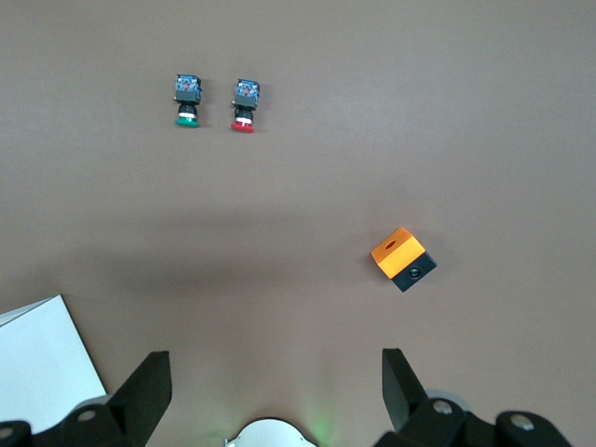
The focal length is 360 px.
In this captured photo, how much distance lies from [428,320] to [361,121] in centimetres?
38.4

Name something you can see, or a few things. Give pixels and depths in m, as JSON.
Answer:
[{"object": "orange block", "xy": [402, 259], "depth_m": 0.570}, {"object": "cabinet", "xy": [41, 358], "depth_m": 0.588}, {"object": "green button", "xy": [187, 98], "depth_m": 0.578}]

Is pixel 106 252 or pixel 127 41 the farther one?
pixel 106 252

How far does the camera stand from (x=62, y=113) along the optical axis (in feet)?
2.027

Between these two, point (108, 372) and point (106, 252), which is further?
point (108, 372)

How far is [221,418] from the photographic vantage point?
28.64 inches

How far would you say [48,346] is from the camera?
2.004 feet

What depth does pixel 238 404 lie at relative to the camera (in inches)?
28.33

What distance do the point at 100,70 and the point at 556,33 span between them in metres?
0.745

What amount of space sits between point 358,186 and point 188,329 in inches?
16.47

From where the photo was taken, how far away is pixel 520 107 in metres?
0.590

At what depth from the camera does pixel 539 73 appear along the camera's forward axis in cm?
57.8

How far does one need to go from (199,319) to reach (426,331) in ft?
1.406

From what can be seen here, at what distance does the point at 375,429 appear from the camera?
721 millimetres

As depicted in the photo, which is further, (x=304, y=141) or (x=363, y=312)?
(x=363, y=312)

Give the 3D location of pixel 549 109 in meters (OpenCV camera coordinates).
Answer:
(0.412, -0.191, 0.589)

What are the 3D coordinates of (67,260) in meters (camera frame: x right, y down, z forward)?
(-0.437, 0.066, 0.670)

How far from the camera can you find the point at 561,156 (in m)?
0.603
